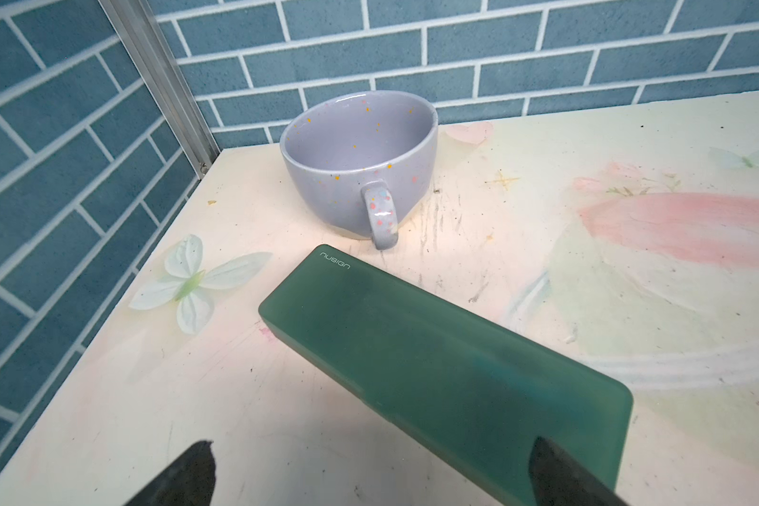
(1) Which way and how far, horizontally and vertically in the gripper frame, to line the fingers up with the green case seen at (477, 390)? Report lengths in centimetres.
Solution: right by 5.5; down by 4.7
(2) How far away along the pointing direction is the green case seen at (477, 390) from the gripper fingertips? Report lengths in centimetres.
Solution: 5.7
